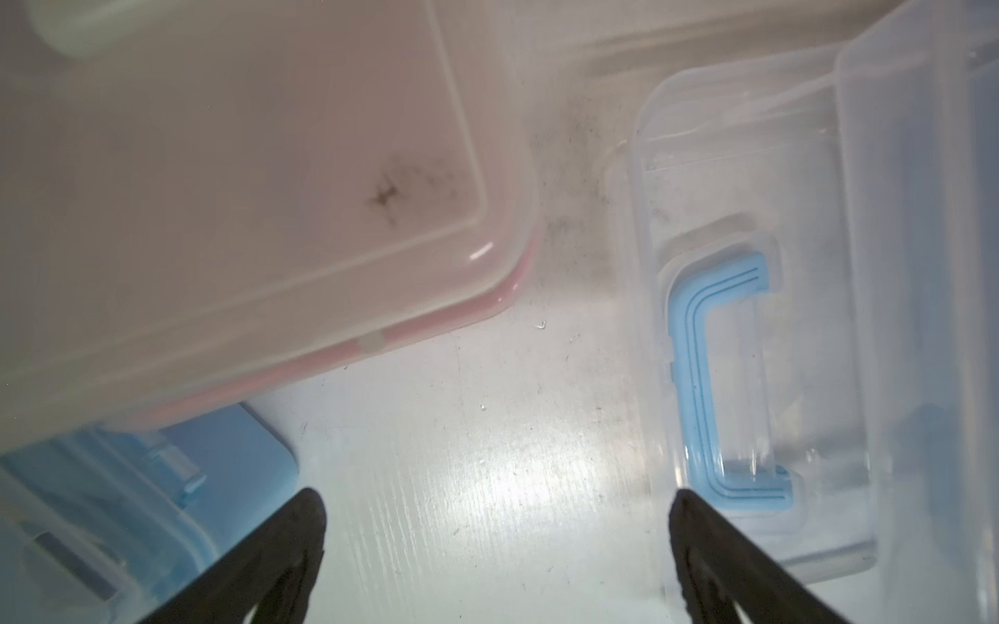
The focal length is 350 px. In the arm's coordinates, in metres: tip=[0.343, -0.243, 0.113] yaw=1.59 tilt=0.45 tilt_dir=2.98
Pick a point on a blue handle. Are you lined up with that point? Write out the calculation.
Blue handle: at (740, 278)
Going straight down, the gripper lands at: (481, 403)
Offset right in the picture ~ 0.144 m
Offset up in the picture ~ 0.064 m
Picture right, in the arm's axes = (cos(yaw), sin(yaw)) = (cos(1.59), sin(1.59)) = (-0.019, 1.000)
Picture up, in the arm's axes = (-sin(yaw), cos(yaw)) = (-1.000, -0.019)
Move = offset right * picture right + offset up * picture up = 0.144 * (-0.019, 1.000) + 0.064 * (-1.000, -0.019) = (-0.067, 0.143) m
Target = tip + move = (0.343, -0.243) + (-0.067, 0.143) = (0.276, -0.100) m
Distance to move = sqrt((-0.067)**2 + 0.143**2) = 0.158 m
Lined up (within 0.02 m)? 0.158 >= 0.02, so no
